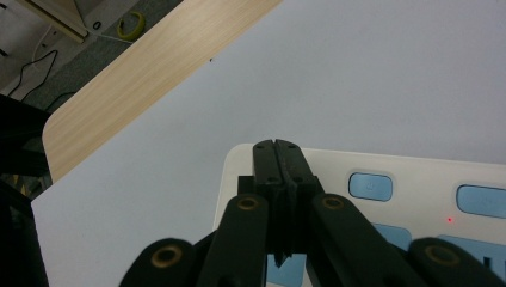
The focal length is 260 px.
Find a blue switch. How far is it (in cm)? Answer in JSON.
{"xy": [369, 187], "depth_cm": 11.6}
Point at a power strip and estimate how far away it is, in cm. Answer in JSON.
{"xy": [420, 189], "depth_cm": 11.0}
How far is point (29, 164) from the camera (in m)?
1.12
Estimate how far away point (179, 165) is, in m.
0.19
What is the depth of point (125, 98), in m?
0.25
